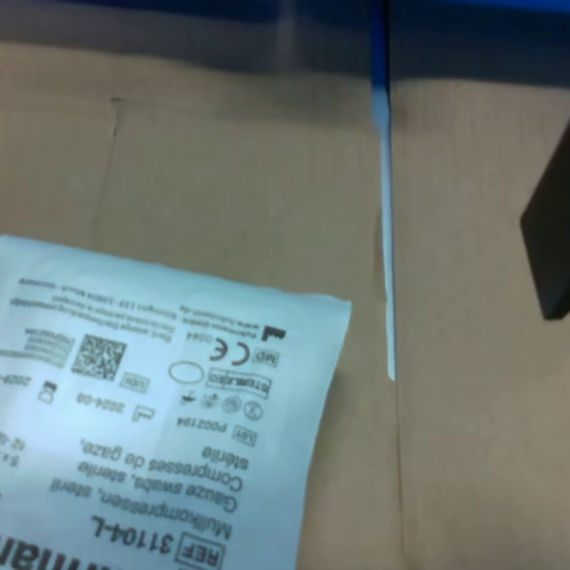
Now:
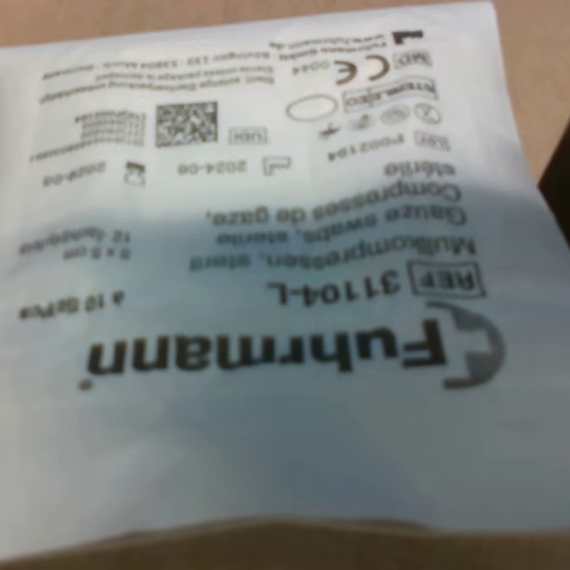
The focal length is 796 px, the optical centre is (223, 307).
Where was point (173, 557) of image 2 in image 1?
out of view
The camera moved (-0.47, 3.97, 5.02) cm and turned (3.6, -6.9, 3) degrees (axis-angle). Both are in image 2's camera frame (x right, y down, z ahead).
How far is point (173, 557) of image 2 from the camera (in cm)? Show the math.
Same point in image 1: out of view, so can't triangulate
Estimated depth ≈ 9.9 cm
